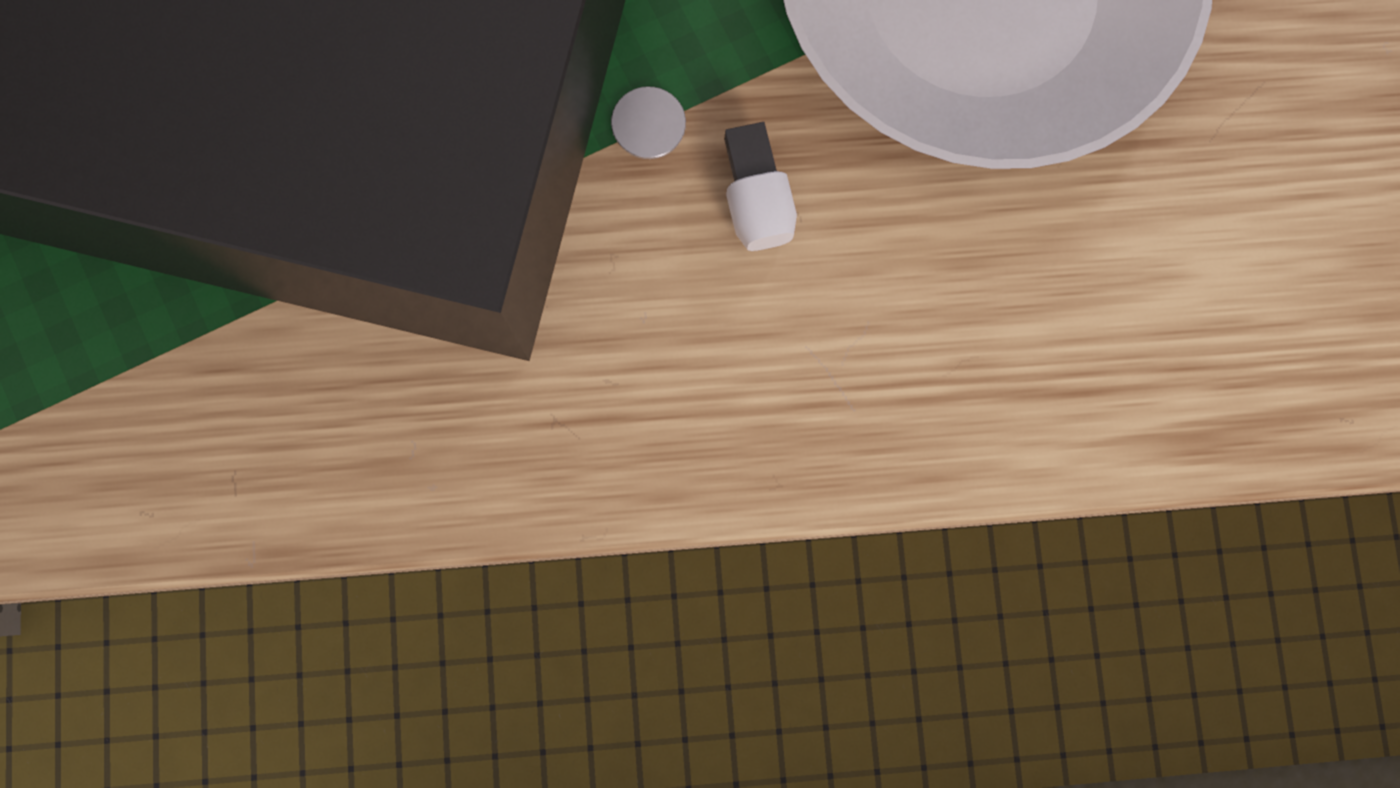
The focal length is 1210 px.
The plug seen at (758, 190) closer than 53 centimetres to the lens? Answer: Yep.
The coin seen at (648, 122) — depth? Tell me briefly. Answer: Close to 40.1 centimetres.
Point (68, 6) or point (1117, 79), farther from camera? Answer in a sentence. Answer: That's point (1117, 79).
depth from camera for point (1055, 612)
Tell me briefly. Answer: 108.4 centimetres, roughly.
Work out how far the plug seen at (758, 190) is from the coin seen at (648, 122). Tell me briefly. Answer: approx 4.8 centimetres
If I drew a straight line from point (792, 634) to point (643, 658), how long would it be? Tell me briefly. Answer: Somewhere around 13.3 centimetres.
